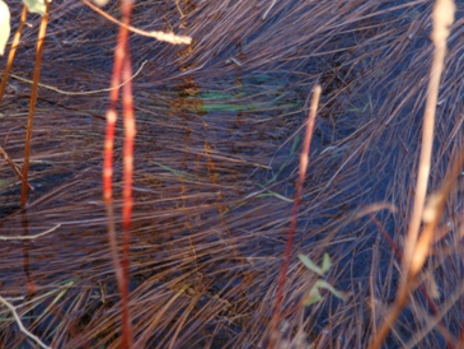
**Question:** Edge to edge, how wide is the small green sprout at <320, 282>?
**Answer:** Around 0.042 metres

**Question:** Which has the lower depth value, the reddish brown stalk at <8, 71> or the thin twig at <130, 28>?
**Answer:** The thin twig

**Question:** Calculate the distance from the thin twig at <130, 28> to the small green sprout at <320, 282>.
**Answer:** Around 0.311 metres

